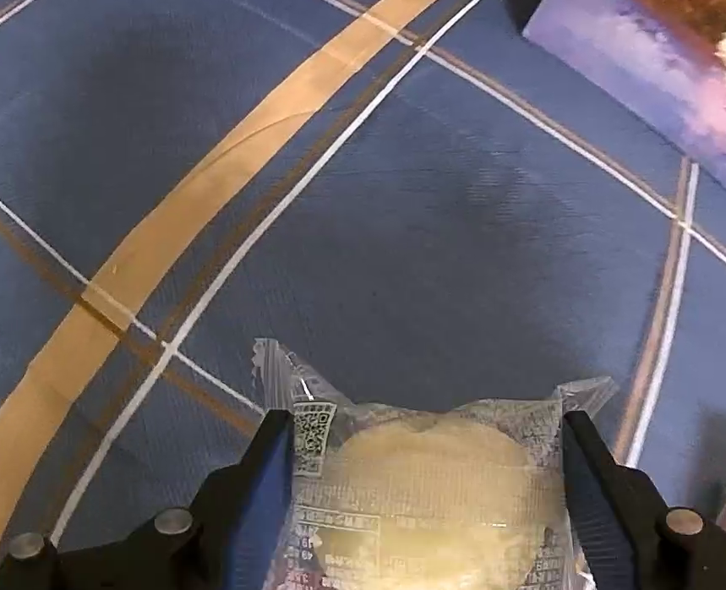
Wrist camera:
Comparing the spot at pixel 372,485 with the spot at pixel 119,277, the nearer to the camera is the spot at pixel 372,485.
The z-distance from the camera to the spot at pixel 653,420 is 23 centimetres.
Between the spot at pixel 372,387 and the spot at pixel 530,169, the one more in the foreground is the spot at pixel 372,387.
The photo places the spot at pixel 109,227 at a depth of 20 centimetres.
The vector from the spot at pixel 109,227 to the spot at pixel 653,420 has a length of 27 centimetres.
